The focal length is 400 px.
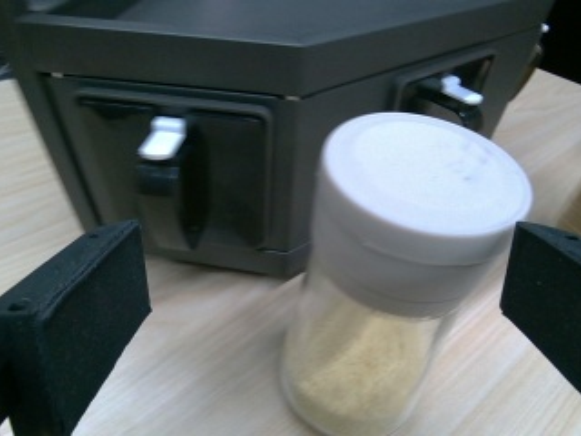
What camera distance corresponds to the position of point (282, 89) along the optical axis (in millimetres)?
143

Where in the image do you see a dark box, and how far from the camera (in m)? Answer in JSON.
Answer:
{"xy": [269, 109], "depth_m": 0.148}

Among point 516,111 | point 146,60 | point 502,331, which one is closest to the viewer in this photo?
point 146,60

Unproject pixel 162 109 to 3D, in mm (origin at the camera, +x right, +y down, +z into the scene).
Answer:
(-50, -42, 153)

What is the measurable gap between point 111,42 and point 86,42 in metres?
0.010

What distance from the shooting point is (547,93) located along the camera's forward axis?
43.9cm

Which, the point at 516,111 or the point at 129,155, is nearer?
the point at 129,155

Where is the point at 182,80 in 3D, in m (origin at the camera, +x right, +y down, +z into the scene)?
(-0.041, -0.051, 0.148)

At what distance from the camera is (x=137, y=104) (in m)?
0.154

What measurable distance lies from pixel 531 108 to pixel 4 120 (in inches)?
19.39

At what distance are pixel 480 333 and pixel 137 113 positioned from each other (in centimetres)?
19.7

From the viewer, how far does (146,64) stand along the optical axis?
0.479 feet

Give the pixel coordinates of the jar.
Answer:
(400, 273)

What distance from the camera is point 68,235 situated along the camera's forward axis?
237 mm

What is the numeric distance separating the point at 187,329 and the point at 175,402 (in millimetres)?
36

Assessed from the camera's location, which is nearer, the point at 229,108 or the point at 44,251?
the point at 229,108

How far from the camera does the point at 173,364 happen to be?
7.21 inches

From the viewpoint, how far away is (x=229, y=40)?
136mm

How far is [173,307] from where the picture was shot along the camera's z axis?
20.5cm
